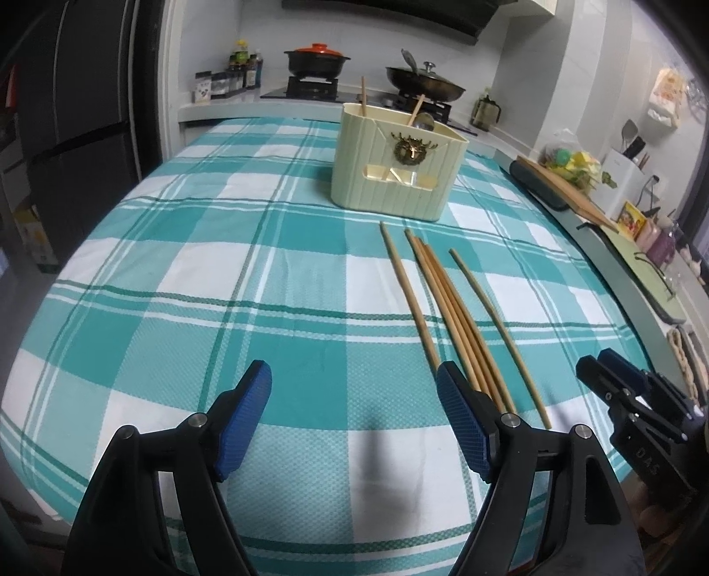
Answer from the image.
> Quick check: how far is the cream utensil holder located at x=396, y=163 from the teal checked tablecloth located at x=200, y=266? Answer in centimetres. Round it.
24
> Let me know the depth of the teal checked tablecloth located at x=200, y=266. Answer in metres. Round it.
0.23
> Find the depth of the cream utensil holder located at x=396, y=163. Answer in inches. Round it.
12
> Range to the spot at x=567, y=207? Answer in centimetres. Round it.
45
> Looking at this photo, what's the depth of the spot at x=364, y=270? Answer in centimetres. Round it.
26
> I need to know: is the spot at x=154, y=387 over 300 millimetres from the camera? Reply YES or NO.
NO
